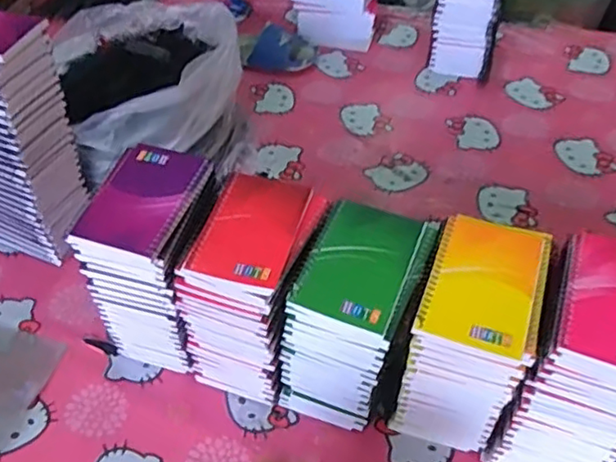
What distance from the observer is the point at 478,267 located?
52.6cm

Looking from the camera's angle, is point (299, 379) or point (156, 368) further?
point (156, 368)

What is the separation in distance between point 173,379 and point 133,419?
62 millimetres

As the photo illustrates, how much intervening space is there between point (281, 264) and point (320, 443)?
21.9 centimetres

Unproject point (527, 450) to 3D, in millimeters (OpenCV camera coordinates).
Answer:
(204, 207, 581)

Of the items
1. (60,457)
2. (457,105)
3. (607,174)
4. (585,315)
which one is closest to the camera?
(585,315)

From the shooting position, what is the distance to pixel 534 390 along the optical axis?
0.524 m

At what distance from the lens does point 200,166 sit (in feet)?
1.921

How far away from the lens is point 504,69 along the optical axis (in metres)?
1.122

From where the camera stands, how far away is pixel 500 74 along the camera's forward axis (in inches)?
43.86

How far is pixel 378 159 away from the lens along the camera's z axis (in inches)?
37.78

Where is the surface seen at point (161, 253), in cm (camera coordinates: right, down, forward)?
(-12.8, 2.0, 52.3)

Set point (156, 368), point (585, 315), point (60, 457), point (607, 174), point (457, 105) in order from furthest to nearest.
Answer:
point (457, 105) → point (607, 174) → point (156, 368) → point (60, 457) → point (585, 315)

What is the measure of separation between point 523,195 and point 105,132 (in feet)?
1.889

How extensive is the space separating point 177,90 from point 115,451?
449mm

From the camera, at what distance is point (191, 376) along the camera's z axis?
0.674m

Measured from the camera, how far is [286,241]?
547 millimetres

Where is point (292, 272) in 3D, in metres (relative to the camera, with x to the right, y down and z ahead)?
(-0.014, 0.036, 0.524)

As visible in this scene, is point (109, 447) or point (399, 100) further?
point (399, 100)

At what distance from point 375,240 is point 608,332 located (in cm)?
19.3

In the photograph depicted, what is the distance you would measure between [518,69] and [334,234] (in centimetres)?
72.4

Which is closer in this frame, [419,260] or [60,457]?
[419,260]

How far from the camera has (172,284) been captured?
1.791ft
